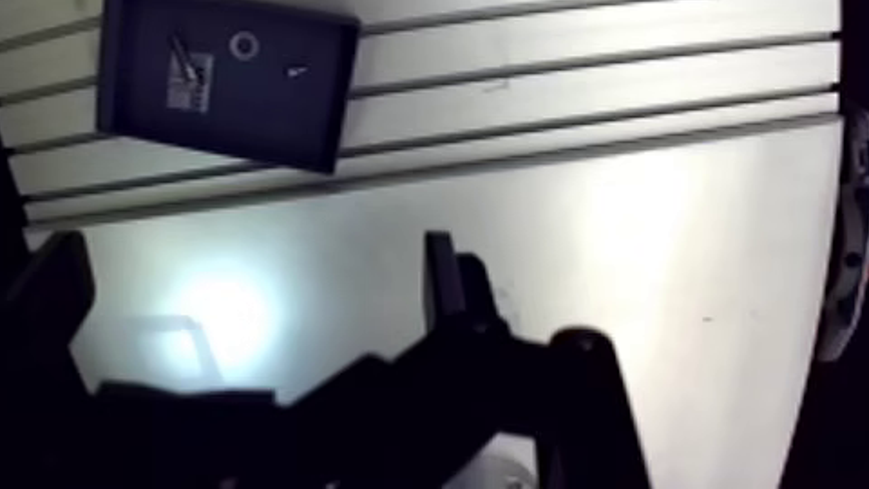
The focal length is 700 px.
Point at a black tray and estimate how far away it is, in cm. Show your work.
Pixel: (225, 69)
Edge pixels: (209, 151), (234, 1)
Apparent span = √((234 - 209)² + (151 - 1)²) = 152 px
Actual span ≈ 13.0 cm
Distance from the camera = focal length × actual span / apparent span = 700 × 13.0 / 152 = 59.9 cm
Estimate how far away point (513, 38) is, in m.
0.548
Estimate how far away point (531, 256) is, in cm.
60.2
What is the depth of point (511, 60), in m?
0.554
